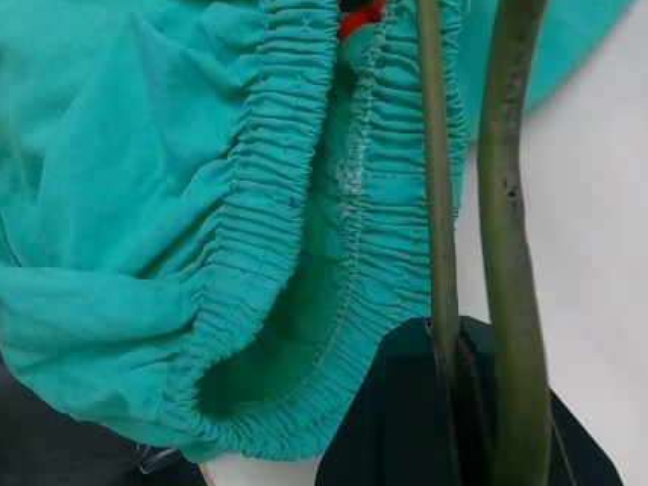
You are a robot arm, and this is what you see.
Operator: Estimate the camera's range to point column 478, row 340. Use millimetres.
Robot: 73mm
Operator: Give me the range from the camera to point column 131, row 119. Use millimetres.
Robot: 144mm
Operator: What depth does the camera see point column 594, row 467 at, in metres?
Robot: 0.061m
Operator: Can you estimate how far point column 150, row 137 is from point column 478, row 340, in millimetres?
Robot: 98mm
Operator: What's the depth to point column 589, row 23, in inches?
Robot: 7.5in
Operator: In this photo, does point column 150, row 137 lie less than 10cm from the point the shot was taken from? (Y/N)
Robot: N
